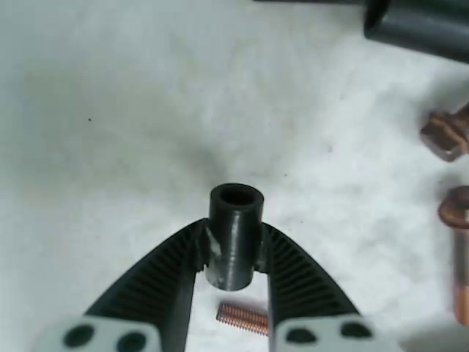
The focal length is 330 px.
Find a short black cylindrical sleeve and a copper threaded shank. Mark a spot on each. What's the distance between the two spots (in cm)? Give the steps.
Short black cylindrical sleeve: at (234, 213), depth ~ 10.2 cm
Copper threaded shank: at (242, 316), depth ~ 15.4 cm
Difference across the image ~ 5.4 cm
Depth difference = 15.4 - 10.2 = 5.2 cm
Distance = sqrt(difference across the image**2 + depth difference**2) = sqrt(5.4**2 + 5.2**2) = 7.5 cm
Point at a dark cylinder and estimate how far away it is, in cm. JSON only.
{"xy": [418, 26], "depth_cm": 8.4}
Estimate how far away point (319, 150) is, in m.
0.12
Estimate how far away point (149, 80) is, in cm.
11.0
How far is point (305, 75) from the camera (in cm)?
10.6
